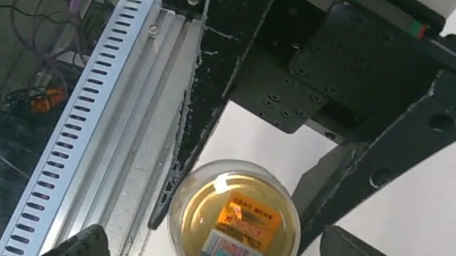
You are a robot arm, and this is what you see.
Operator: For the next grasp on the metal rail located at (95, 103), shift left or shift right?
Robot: Left
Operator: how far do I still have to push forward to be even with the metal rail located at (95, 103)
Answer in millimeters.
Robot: 266 millimetres
